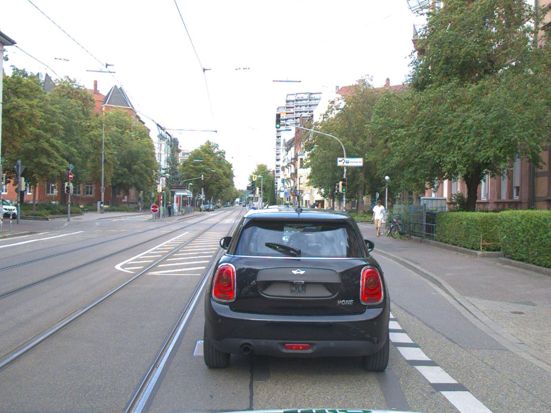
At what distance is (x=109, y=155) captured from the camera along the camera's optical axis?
71122 millimetres

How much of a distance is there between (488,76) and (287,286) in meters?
17.2

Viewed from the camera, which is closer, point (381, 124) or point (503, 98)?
point (503, 98)

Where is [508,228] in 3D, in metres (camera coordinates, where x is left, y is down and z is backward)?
(-5.70, 0.52, -13.41)

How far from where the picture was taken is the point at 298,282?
15.3 feet

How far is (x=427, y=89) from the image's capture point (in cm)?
2035

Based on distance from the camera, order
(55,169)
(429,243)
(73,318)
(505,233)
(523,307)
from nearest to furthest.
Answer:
(73,318)
(523,307)
(505,233)
(429,243)
(55,169)

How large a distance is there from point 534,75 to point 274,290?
1458cm

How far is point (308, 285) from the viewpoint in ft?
15.2

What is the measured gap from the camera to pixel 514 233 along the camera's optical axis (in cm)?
1308

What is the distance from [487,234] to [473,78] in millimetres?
6156

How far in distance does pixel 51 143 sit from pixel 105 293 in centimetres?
4651

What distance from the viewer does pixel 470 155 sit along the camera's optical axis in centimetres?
1705

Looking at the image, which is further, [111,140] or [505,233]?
[111,140]

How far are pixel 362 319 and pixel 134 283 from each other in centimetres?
710

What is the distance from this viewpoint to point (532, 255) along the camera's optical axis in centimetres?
1232

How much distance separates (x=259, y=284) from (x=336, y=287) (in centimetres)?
68

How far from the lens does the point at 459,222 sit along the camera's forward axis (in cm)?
1739

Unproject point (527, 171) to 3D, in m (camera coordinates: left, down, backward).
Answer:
(-10.57, -1.40, -22.88)

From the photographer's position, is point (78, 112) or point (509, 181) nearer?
point (509, 181)

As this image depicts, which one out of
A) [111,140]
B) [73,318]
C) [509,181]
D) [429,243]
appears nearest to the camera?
[73,318]

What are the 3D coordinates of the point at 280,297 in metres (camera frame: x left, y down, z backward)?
(-0.04, 0.72, -4.59)

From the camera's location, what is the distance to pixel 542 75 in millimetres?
16482
